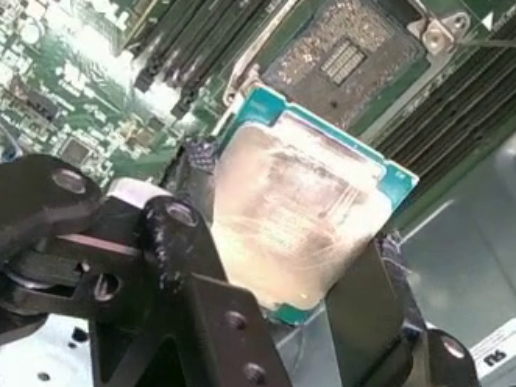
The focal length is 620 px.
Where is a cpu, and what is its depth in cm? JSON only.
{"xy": [303, 219], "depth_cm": 14.5}
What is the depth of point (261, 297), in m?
0.157
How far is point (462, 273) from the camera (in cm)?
28.6
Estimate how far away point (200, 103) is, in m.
0.302
